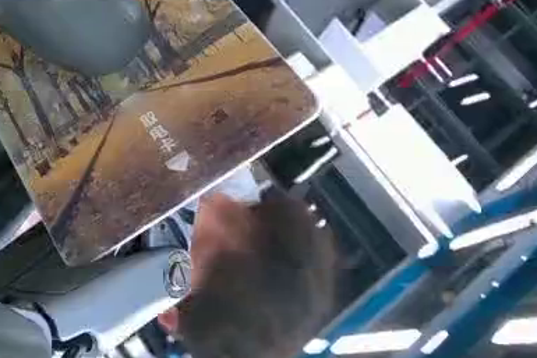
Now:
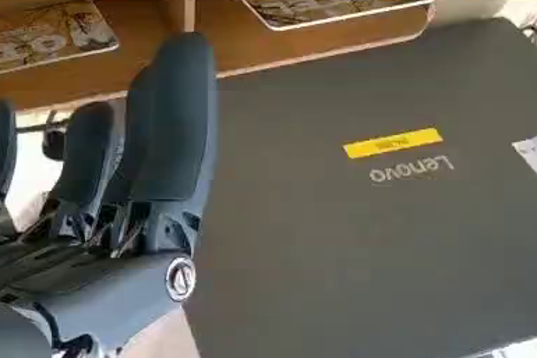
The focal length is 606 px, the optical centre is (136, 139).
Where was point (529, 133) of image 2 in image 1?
out of view
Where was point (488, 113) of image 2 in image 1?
out of view
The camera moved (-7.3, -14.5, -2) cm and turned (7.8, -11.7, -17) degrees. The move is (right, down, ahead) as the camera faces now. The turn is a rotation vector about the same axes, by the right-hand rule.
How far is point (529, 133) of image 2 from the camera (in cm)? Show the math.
Match in image 1: out of view, so can't triangulate
Depth by eye ~ 43.9 cm
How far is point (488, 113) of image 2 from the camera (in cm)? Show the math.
Match in image 1: out of view, so can't triangulate
Depth by eye ~ 45.1 cm
